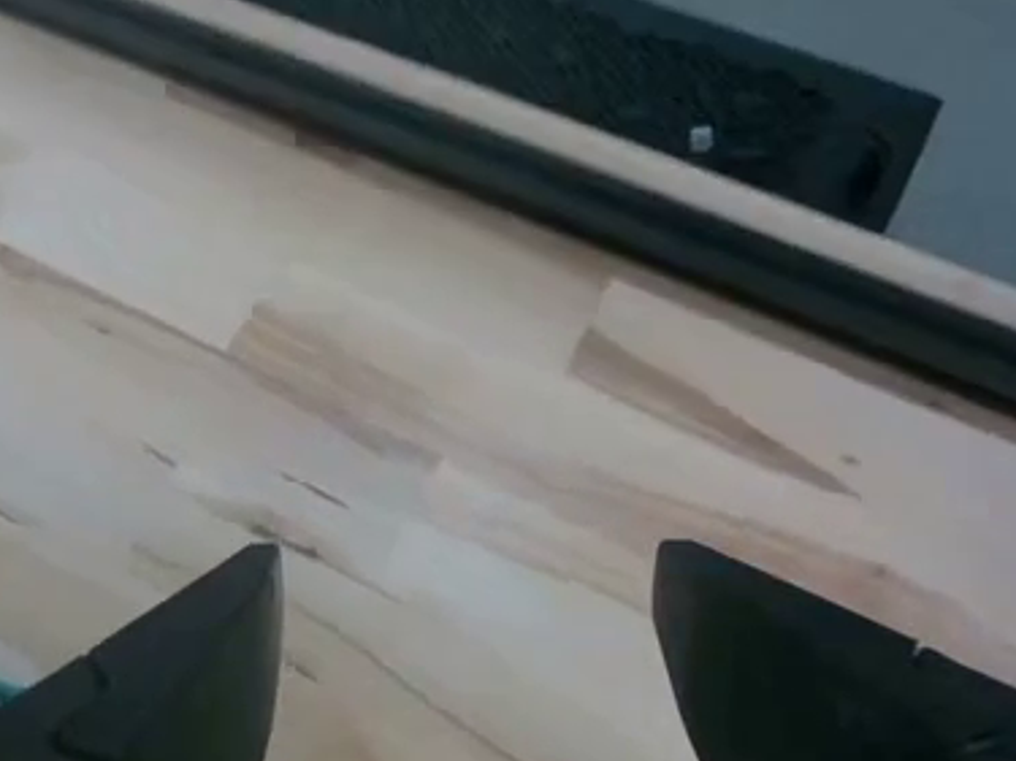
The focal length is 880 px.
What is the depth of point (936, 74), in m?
1.235
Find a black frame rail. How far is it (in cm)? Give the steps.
Position in the image: (963, 350)
Opposite edges: (525, 216), (549, 153)
Apparent size = √((549 − 525)² + (216 − 153)²) = 67 px
Actual size ≈ 2.4 cm
Distance from the camera = focal length × actual size / apparent size = 880 × 2.4 / 67 = 31.5 cm
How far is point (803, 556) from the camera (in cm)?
28.6
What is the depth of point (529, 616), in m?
0.293
